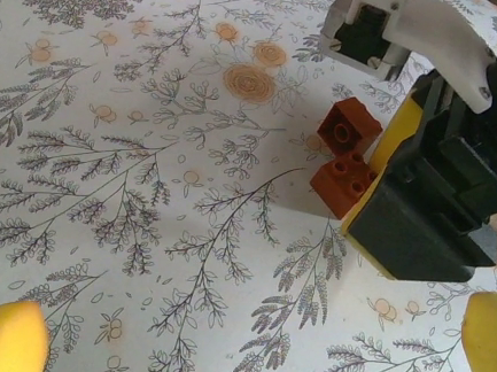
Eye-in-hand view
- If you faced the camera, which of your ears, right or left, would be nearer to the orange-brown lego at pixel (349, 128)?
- left
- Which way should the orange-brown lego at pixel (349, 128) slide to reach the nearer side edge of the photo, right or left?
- right
